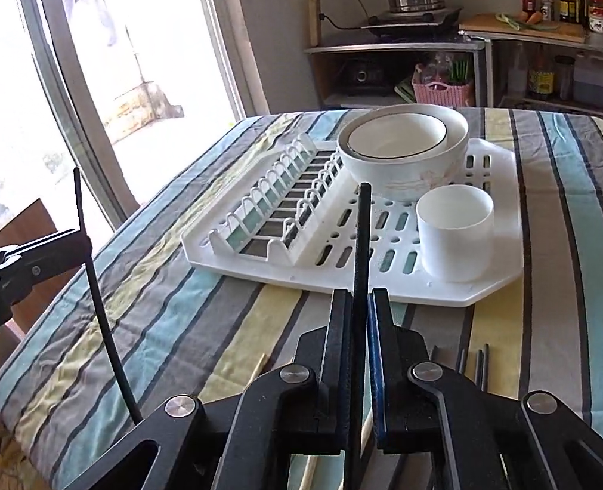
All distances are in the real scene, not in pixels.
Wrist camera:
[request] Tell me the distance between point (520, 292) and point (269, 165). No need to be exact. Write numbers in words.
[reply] forty-one centimetres
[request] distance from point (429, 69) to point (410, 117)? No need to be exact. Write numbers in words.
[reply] ninety-seven centimetres
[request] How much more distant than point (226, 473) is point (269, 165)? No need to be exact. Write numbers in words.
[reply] fifty-one centimetres
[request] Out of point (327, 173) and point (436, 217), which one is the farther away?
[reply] point (327, 173)
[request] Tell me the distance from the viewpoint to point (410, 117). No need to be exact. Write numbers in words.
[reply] forty-three centimetres
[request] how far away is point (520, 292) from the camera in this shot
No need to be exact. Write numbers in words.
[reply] twenty-eight centimetres
